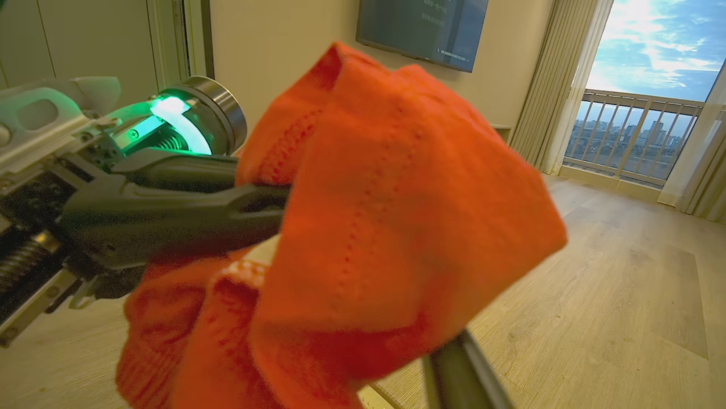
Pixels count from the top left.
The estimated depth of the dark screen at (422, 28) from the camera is 173.7 cm.
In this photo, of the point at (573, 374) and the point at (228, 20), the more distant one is the point at (228, 20).
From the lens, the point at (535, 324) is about 90.4 cm away.
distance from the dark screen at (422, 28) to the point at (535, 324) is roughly 171.0 cm
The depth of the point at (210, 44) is 112.8 cm.
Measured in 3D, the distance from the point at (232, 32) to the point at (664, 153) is 382.4 cm.
